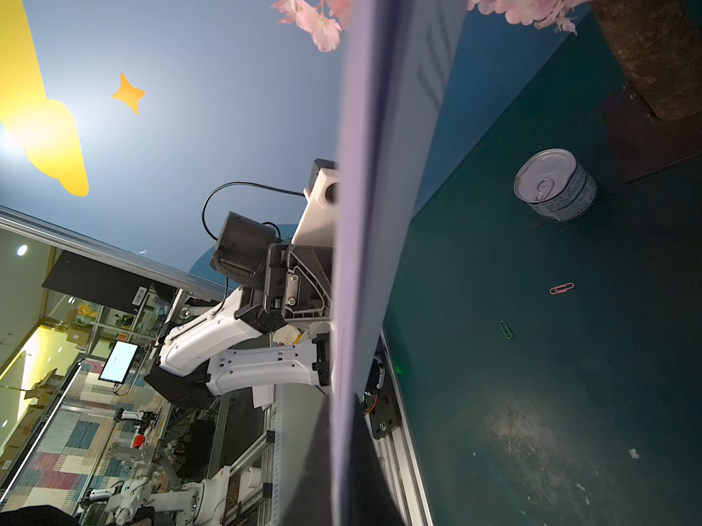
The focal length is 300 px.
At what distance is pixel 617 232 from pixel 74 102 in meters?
0.897

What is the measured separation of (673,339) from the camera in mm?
313

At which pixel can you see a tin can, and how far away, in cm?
(556, 185), 39.7 cm

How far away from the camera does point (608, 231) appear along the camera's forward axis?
387mm

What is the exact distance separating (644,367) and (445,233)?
355 mm

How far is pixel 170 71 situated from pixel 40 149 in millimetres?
325

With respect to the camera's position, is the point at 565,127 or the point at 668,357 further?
the point at 565,127

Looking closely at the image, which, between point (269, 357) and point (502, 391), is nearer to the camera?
point (502, 391)

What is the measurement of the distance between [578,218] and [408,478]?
443 millimetres

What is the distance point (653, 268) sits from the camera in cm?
34.2

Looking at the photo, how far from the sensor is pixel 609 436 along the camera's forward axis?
328 millimetres

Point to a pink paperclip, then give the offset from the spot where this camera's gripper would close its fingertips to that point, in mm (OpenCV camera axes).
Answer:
(561, 288), offset (281, -15, 312)

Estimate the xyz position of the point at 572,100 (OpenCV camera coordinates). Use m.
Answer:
(0.360, -0.248, 0.490)

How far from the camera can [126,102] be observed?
1.737 feet

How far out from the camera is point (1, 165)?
0.559 metres

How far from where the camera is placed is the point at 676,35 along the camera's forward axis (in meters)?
0.292

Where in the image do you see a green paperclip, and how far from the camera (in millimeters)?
(506,329), 451 millimeters

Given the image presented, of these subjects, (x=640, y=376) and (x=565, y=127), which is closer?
(x=640, y=376)

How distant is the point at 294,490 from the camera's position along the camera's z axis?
733 mm

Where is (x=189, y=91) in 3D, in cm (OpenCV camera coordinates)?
(-31.3, -30.9, 53.5)
